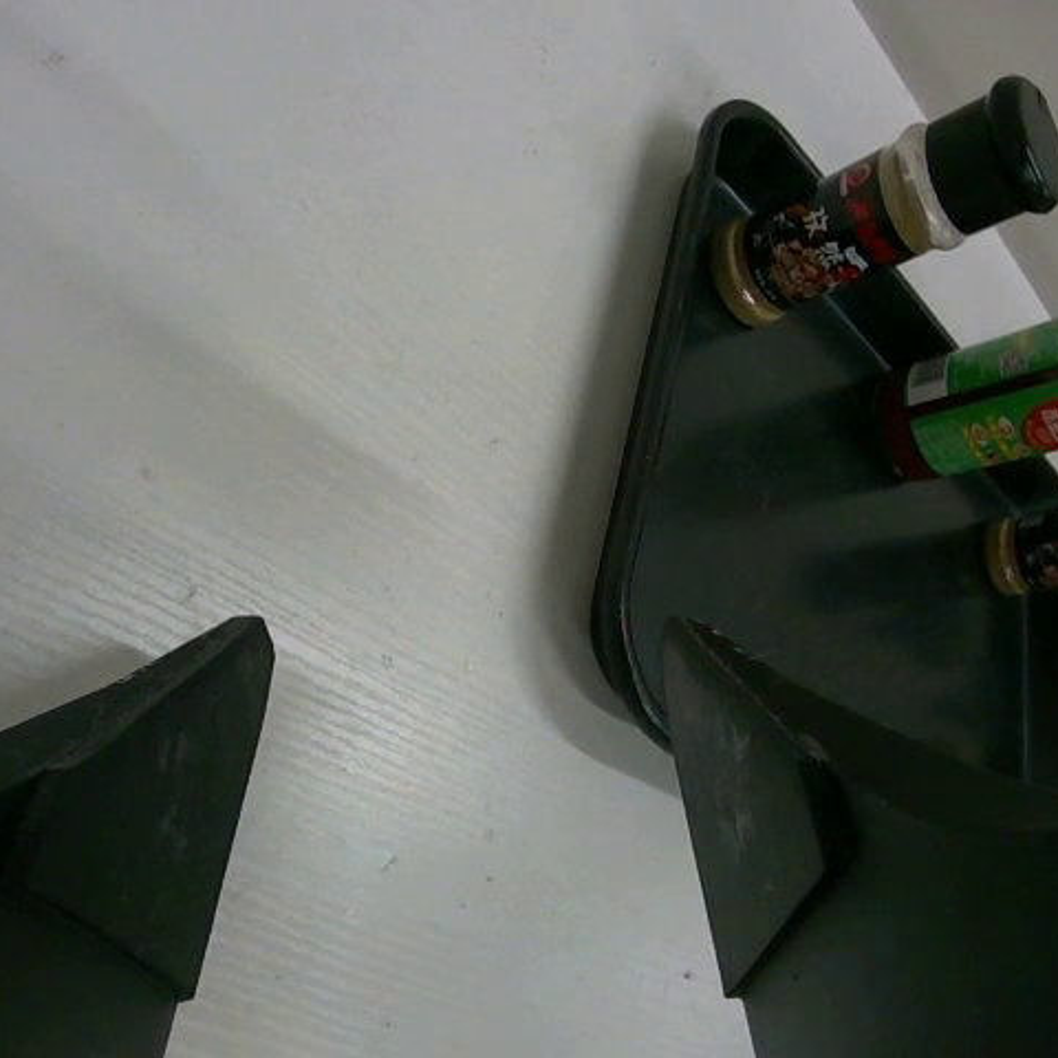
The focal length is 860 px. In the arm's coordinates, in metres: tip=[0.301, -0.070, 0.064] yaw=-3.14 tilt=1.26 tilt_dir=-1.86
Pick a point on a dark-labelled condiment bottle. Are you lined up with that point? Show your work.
Dark-labelled condiment bottle: at (957, 175)
Going straight down, the gripper lands at: (309, 665)
Offset right in the picture ≈ 0.151 m
Offset up in the picture ≈ 0.147 m
Picture right, in the arm's axes = (cos(yaw), sin(yaw)) = (cos(-3.14), sin(-3.14)) = (-1.000, -0.002)
Picture up, in the arm's axes = (-sin(yaw), cos(yaw)) = (0.002, -1.000)
Move = offset right × picture right + offset up × picture up = 0.151 × (-1.000, -0.002) + 0.147 × (0.002, -1.000) = (-0.151, -0.147) m
Target = tip + move = (0.301, -0.070) + (-0.151, -0.147) = (0.150, -0.217) m
Length of the move = √((-0.151)² + (-0.147)²) = 0.211 m
Lined up (within 0.02 m)? 0.211 ≥ 0.02, so no
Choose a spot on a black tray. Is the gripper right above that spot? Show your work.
Black tray: at (761, 523)
Going straight down, the gripper lands at: (309, 665)
Offset right in the picture ≈ 0.175 m
Offset up in the picture ≈ 0.064 m
Picture right, in the arm's axes = (cos(yaw), sin(yaw)) = (cos(-3.14), sin(-3.14)) = (-1.000, -0.002)
Picture up, in the arm's axes = (-sin(yaw), cos(yaw)) = (0.002, -1.000)
Move = offset right × picture right + offset up × picture up = 0.175 × (-1.000, -0.002) + 0.064 × (0.002, -1.000) = (-0.175, -0.064) m
Target = tip + move = (0.301, -0.070) + (-0.175, -0.064) = (0.126, -0.134) m
Length of the move = √((-0.175)² + (-0.064)²) = 0.186 m
Lined up (within 0.02 m)? 0.186 ≥ 0.02, so no
